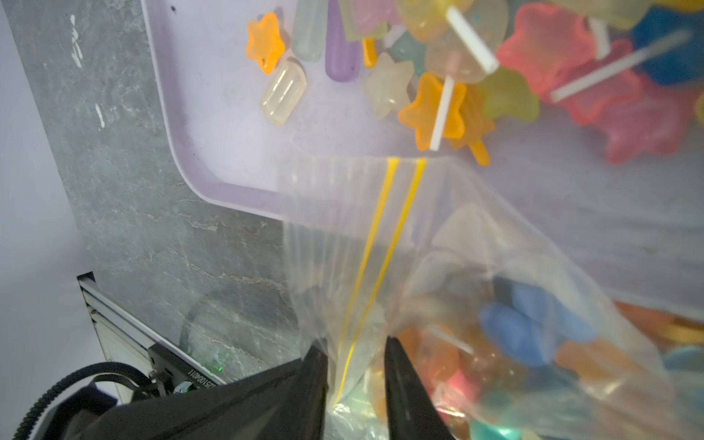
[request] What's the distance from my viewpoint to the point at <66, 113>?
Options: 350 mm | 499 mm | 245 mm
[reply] 245 mm
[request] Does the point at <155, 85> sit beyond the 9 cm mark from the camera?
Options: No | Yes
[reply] Yes
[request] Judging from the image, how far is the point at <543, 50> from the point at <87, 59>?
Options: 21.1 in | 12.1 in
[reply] 12.1 in
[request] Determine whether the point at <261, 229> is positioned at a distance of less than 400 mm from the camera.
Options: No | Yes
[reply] Yes
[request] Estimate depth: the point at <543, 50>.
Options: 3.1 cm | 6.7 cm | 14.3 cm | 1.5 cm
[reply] 6.7 cm
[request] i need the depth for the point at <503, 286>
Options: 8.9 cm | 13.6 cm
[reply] 8.9 cm
